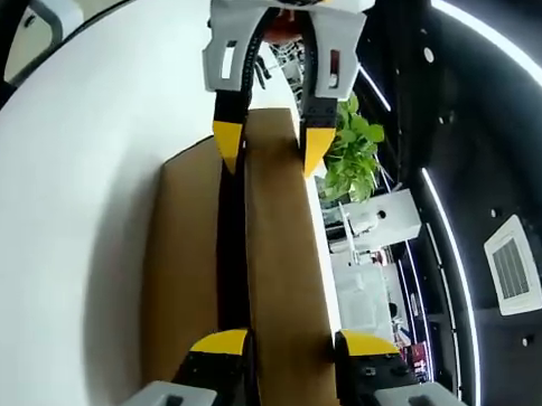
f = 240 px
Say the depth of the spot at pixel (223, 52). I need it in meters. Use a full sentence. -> The camera is separated from the spot at pixel (223, 52) by 0.135 metres.
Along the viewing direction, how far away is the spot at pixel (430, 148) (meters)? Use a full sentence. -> From the viewpoint of this photo, the spot at pixel (430, 148) is 3.253 metres away.
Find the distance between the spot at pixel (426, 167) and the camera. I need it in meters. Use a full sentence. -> The spot at pixel (426, 167) has a depth from the camera of 3.651 metres.
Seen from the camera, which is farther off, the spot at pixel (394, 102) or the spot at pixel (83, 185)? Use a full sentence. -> In this photo, of the spot at pixel (394, 102) and the spot at pixel (83, 185), the more distant one is the spot at pixel (394, 102).
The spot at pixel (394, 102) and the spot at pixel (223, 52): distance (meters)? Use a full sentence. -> From the spot at pixel (394, 102) to the spot at pixel (223, 52) it is 5.030 metres.
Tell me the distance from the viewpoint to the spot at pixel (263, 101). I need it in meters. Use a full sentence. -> The spot at pixel (263, 101) appears at a camera distance of 0.781 metres.
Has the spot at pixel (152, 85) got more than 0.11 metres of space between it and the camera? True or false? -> True
